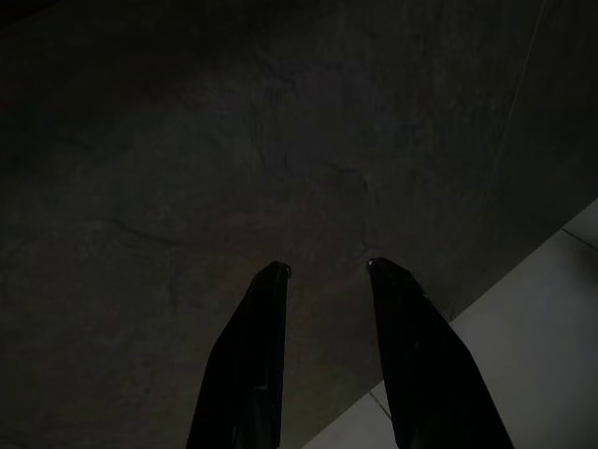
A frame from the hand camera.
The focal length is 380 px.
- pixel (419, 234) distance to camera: 14.5 inches
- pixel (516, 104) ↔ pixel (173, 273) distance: 12.0 inches
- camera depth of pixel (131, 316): 8.4 inches
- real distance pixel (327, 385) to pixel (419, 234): 10.6 inches
